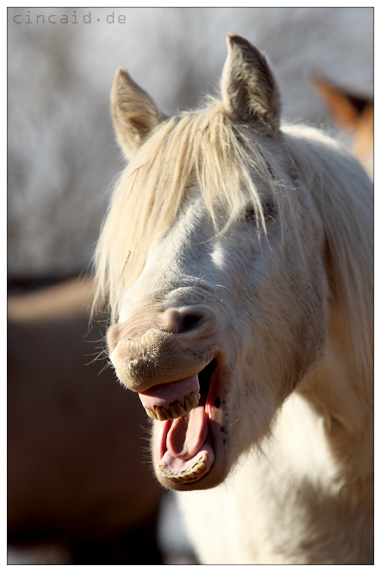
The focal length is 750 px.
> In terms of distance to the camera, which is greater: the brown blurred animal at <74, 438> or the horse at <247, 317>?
brown blurred animal
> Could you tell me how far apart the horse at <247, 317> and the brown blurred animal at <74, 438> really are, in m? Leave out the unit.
1.02
